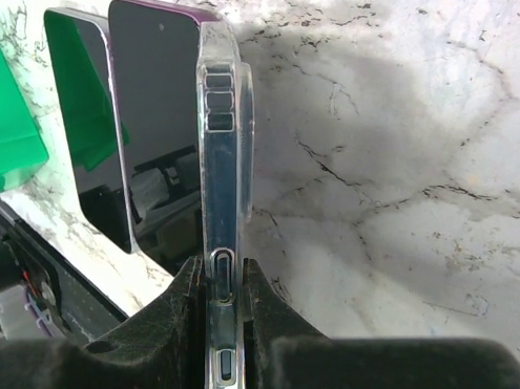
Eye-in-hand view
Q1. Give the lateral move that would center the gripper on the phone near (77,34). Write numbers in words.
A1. Left three inches

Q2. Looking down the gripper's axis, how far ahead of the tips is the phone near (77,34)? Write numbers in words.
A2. Five inches

